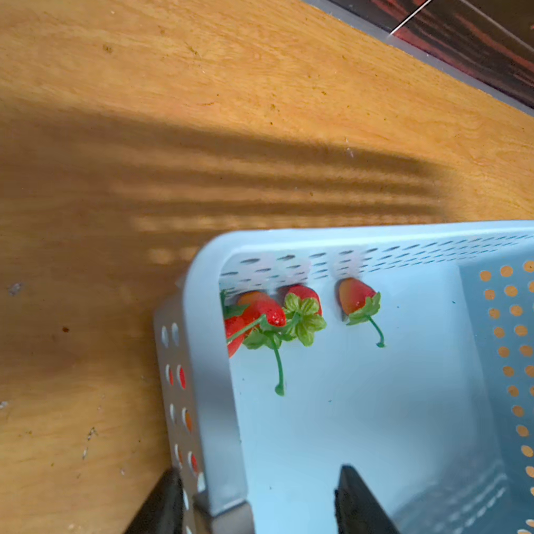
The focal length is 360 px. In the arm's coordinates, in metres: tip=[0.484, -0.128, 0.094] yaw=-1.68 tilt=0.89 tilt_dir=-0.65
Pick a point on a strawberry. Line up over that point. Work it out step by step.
Strawberry: pixel (358, 299)
Spot straight below the gripper: (247, 480)
Gap right in the image: about 0.119 m
Gap up in the image: about 0.070 m
Image right, in the arm's axes = (cos(yaw), sin(yaw)) = (cos(-1.68), sin(-1.68)) = (-0.109, -0.994)
Image up, in the arm's axes = (-sin(yaw), cos(yaw)) = (0.994, -0.109)
Move = gap right * image right + gap up * image up = 0.119 * (-0.109, -0.994) + 0.070 * (0.994, -0.109) = (0.057, -0.126) m
New position = tip + move = (0.484, -0.128) + (0.057, -0.126) = (0.541, -0.254) m
Length of the move = sqrt(0.057^2 + (-0.126)^2) = 0.138 m
Lined up already (within 0.02 m)? 0.138 >= 0.02, so no
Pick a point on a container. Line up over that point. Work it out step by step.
Container: pixel (520, 510)
Spot straight below the gripper: (247, 480)
Gap right in the image: about 0.287 m
Gap up in the image: about -0.067 m
Image right, in the arm's axes = (cos(yaw), sin(yaw)) = (cos(-1.68), sin(-1.68)) = (-0.109, -0.994)
Image up, in the arm's axes = (-sin(yaw), cos(yaw)) = (0.994, -0.109)
Move = gap right * image right + gap up * image up = 0.287 * (-0.109, -0.994) + (-0.067) * (0.994, -0.109) = (-0.098, -0.278) m
New position = tip + move = (0.484, -0.128) + (-0.098, -0.278) = (0.386, -0.406) m
Length of the move = sqrt((-0.098)^2 + (-0.278)^2) = 0.295 m
Lined up already (within 0.02 m)? 0.295 >= 0.02, so no
